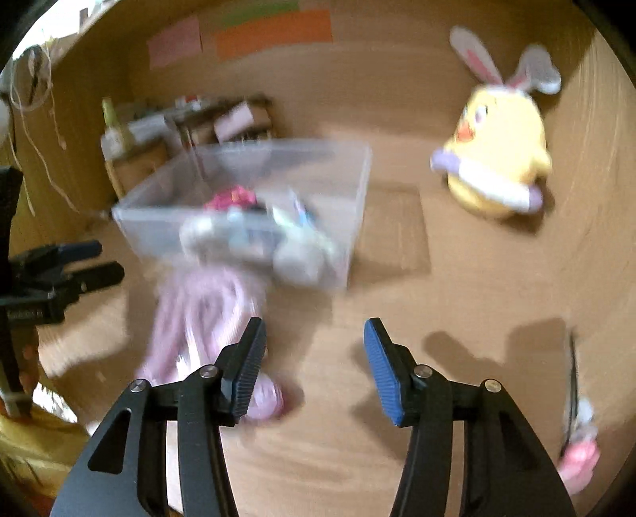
Tell me the distance from the viewpoint to the desk at (456, 278).

Approx. 210 millimeters.

What's the distance from my viewpoint to the yellow bunny-eared plush at (496, 158)?

Approx. 198 millimeters.

Is pixel (254, 227) further away from the camera than pixel (381, 57)?

No.

What distance is there between the yellow bunny-eared plush at (496, 158) and the desk at (456, 278)?

Approx. 146 millimeters.

Along the viewing direction, how far away is pixel (173, 146)?

Approx. 318 millimeters.

